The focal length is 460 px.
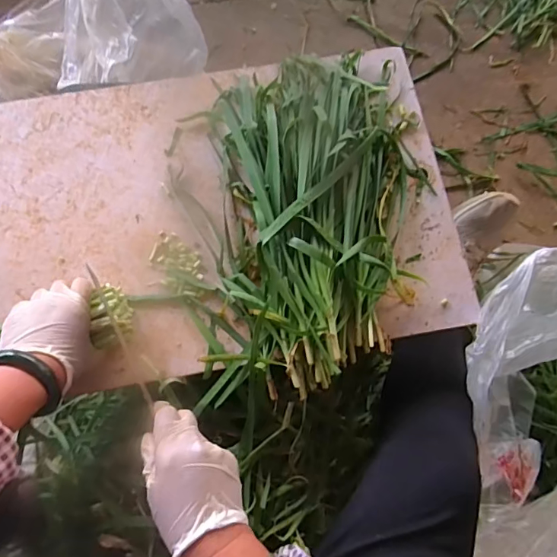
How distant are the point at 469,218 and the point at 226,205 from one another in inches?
16.53

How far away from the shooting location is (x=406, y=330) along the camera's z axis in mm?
553

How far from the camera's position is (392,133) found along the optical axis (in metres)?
0.619

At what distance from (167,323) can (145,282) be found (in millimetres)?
60

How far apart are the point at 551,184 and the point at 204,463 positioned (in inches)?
38.41

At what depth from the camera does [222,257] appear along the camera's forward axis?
1.828 ft

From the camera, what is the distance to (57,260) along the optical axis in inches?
22.43

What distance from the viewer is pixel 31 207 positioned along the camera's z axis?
59.1cm

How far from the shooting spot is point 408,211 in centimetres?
59.3

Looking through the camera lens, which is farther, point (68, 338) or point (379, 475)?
point (379, 475)

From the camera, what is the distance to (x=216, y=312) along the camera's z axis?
21.50 inches

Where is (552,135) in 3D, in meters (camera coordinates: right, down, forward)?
(0.617, -0.322, 1.032)

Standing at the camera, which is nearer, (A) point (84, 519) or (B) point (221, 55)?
(A) point (84, 519)

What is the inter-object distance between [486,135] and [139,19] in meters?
0.759

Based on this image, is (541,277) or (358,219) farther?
(541,277)

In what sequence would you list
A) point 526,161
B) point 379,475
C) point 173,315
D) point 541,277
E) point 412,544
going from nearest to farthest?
1. point 412,544
2. point 379,475
3. point 173,315
4. point 541,277
5. point 526,161

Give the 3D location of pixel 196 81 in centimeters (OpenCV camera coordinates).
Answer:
(-11.6, -28.1, 65.1)

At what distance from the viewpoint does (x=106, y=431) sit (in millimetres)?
655

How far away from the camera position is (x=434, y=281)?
57.5 cm

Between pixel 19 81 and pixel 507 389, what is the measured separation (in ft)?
3.383

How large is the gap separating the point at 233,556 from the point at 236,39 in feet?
3.490

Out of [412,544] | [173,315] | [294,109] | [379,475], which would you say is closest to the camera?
[412,544]

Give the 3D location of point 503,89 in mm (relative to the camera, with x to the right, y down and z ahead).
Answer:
(521, -438, 1059)
